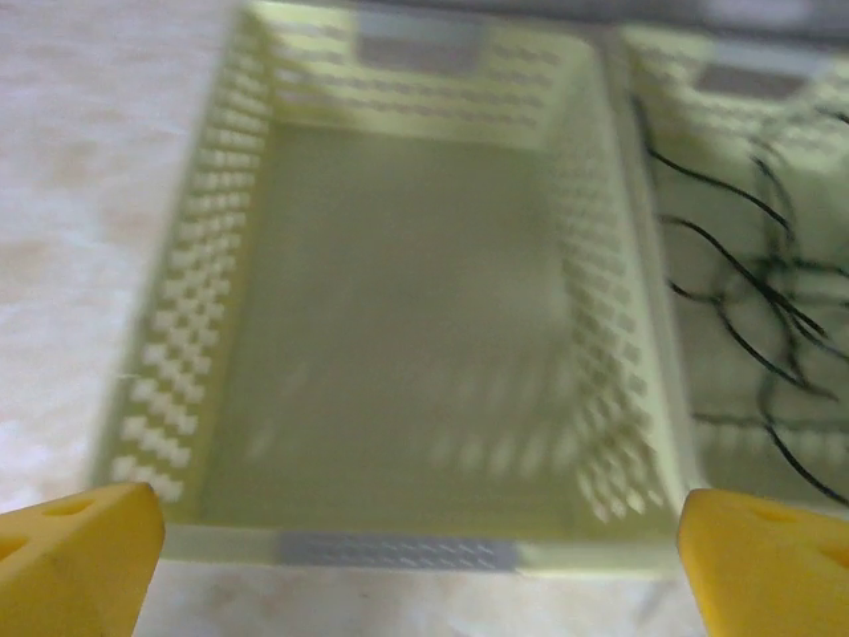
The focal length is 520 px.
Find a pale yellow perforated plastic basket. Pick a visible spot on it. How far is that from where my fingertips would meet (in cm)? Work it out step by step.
Where the fingertips would meet: pixel (420, 513), depth ≈ 9.4 cm
Pale yellow perforated plastic basket: pixel (393, 365), depth ≈ 28.4 cm
Forward = object depth - fingertip depth = 28.4 - 9.4 = 19.0 cm
Right of the fingertips ≈ -1.3 cm
Down from the fingertips ≈ -1.1 cm
Distance = √(forward² + right² + down²) = √(19.0² + (-1.3)² + (-1.1)²) = 19.1 cm
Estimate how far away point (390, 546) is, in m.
0.168
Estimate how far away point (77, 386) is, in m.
0.264
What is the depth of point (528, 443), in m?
0.271
